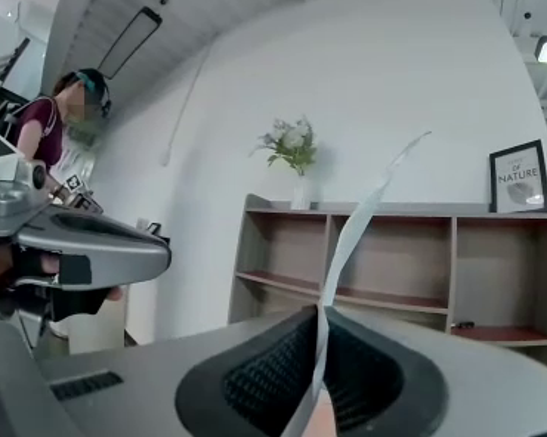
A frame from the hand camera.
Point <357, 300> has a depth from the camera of 52.5 centimeters.
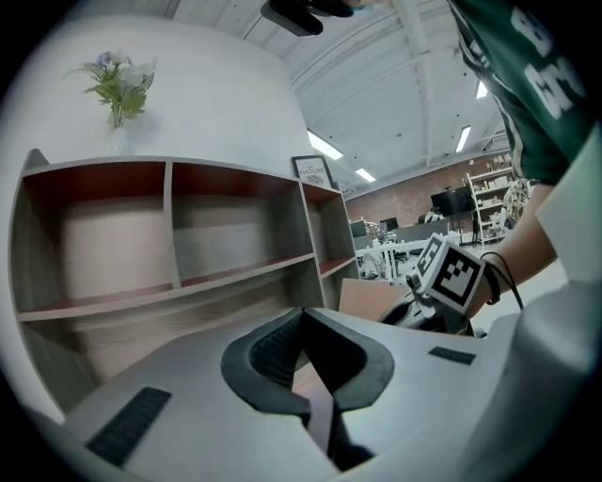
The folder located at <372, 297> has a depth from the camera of 36.4 centimeters.
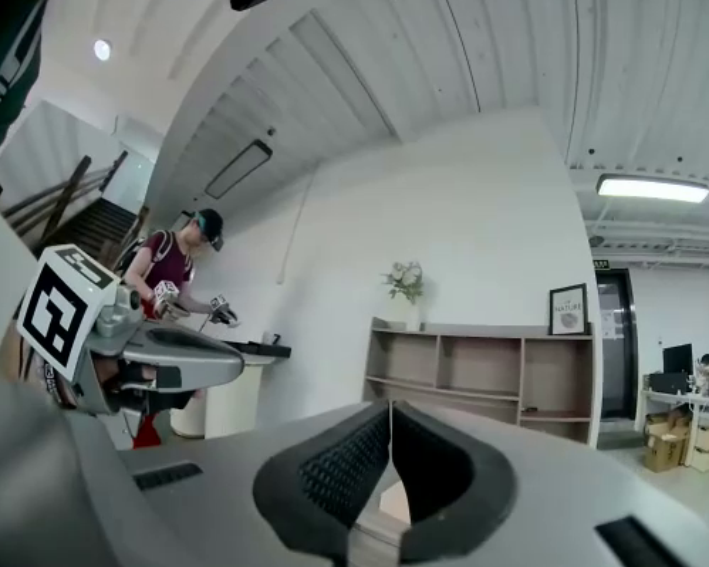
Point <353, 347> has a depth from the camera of 120.0 centimeters.
